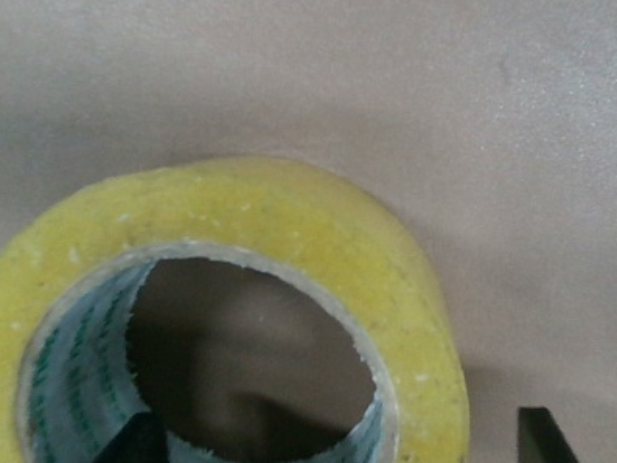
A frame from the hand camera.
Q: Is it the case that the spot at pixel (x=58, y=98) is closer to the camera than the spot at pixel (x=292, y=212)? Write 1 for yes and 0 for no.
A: 0
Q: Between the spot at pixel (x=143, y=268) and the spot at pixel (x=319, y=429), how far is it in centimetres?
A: Close to 6.7 centimetres.
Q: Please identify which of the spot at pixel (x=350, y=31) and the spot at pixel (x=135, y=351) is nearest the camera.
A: The spot at pixel (x=350, y=31) sits closer.
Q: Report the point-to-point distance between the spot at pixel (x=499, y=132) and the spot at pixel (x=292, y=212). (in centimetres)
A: Somewhere around 7.0 centimetres.
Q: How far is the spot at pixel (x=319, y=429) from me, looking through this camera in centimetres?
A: The spot at pixel (x=319, y=429) sits about 17.6 centimetres away.
